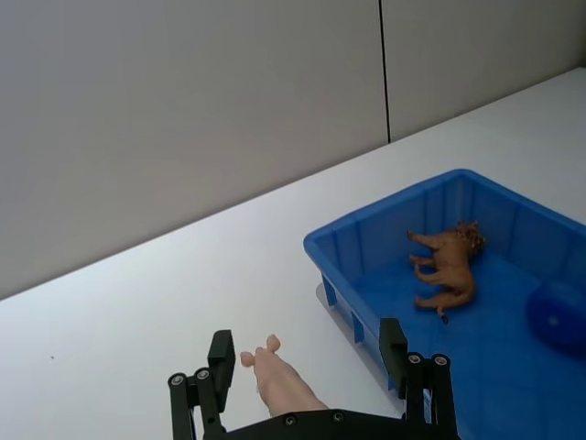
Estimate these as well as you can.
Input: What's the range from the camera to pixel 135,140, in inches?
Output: 16.7 inches
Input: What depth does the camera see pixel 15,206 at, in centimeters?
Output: 39.7 centimeters
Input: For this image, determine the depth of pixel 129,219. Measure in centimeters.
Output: 46.0 centimeters
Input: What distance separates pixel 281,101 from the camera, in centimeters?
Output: 47.7 centimeters
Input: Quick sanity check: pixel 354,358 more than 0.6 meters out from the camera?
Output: no
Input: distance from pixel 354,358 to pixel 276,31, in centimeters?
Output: 37.5 centimeters
